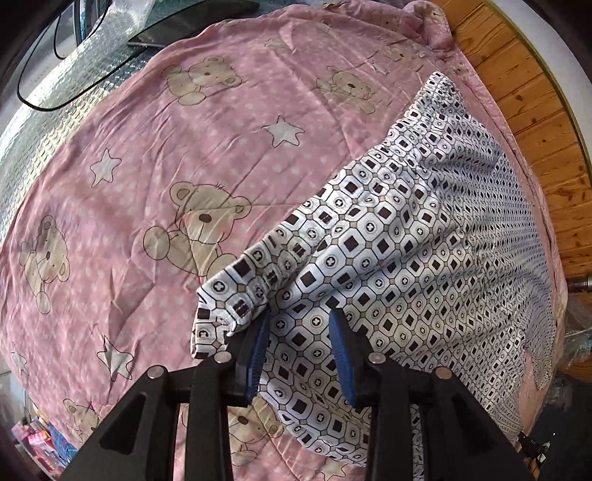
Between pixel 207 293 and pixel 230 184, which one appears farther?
pixel 230 184

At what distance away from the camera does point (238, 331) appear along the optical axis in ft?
0.307

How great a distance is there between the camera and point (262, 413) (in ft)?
0.371

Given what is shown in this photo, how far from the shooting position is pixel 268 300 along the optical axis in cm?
11.1

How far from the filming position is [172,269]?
11.0 centimetres

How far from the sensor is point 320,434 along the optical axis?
10.4 cm

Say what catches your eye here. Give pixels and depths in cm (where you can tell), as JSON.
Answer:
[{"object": "wood-panelled wall", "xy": [536, 110]}, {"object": "pink teddy-bear quilt", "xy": [166, 147], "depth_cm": 11.6}, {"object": "black cable", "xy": [47, 109]}]

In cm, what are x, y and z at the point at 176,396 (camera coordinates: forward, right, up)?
(6.3, -4.4, -5.2)

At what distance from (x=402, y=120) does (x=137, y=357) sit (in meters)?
0.262

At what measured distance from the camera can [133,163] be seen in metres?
0.108

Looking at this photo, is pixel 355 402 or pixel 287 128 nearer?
pixel 355 402

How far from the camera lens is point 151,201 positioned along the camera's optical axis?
0.361 feet

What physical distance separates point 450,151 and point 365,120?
0.258ft

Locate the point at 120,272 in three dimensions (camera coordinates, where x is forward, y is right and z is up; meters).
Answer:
(0.099, -0.098, -0.010)

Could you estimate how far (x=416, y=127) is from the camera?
0.507ft

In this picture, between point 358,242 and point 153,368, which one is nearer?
point 153,368

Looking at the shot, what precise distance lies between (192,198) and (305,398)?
0.426 ft

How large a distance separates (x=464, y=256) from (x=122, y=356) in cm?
24.9
